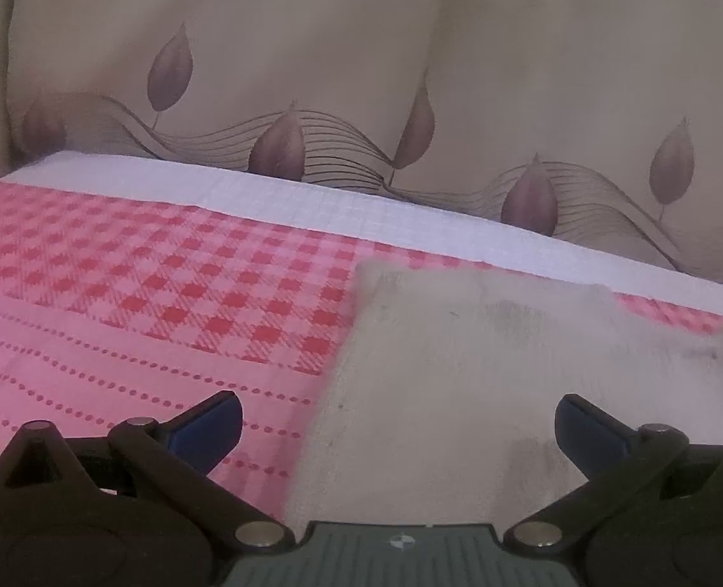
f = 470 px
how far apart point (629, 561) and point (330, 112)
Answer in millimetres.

418

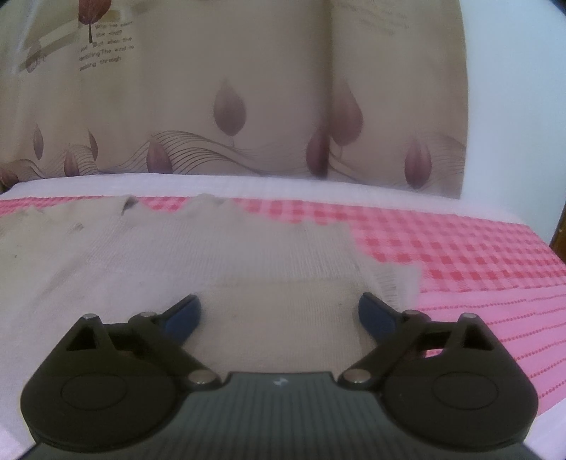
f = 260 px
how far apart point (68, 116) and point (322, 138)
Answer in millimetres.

503

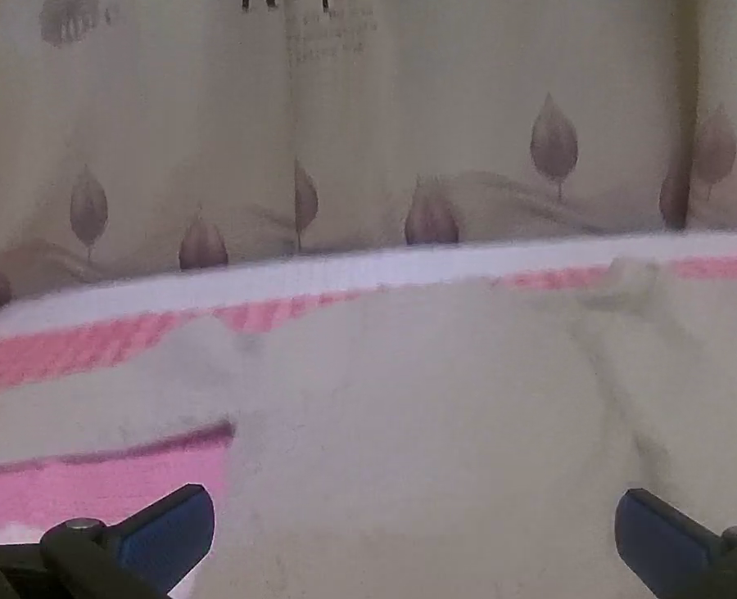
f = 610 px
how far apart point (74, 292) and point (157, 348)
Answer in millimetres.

265

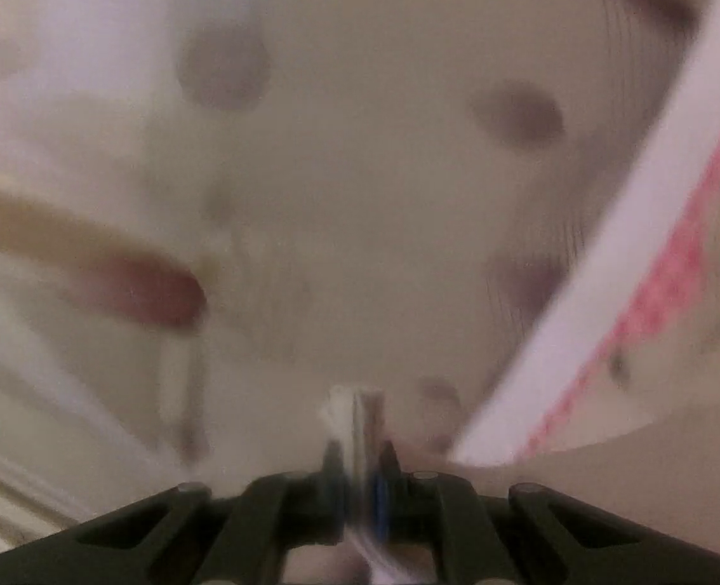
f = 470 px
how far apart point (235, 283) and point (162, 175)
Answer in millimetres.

112

